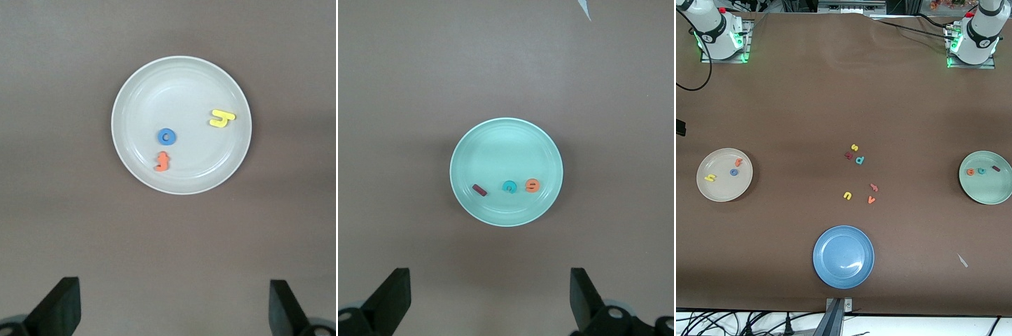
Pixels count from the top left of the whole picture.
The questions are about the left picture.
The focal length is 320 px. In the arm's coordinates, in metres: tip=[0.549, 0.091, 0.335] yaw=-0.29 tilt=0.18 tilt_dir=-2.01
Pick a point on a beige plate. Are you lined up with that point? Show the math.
Beige plate: pixel (180, 85)
Where the gripper would land: (194, 144)
Offset right in the image ~ -0.018 m
Offset up in the image ~ 0.085 m
Image right, in the arm's axes = (cos(yaw), sin(yaw)) = (cos(-0.29), sin(-0.29)) = (0.958, -0.286)
Image up, in the arm's axes = (-sin(yaw), cos(yaw)) = (0.286, 0.958)
Move = offset right * image right + offset up * image up = -0.018 * (0.958, -0.286) + 0.085 * (0.286, 0.958) = (0.007, 0.087) m
New position = tip + move = (0.549, 0.091) + (0.007, 0.087) = (0.556, 0.178) m
Distance to move = sqrt(0.007**2 + 0.087**2) = 0.087 m
Lined up (within 0.02 m)? 0.087 >= 0.02, so no
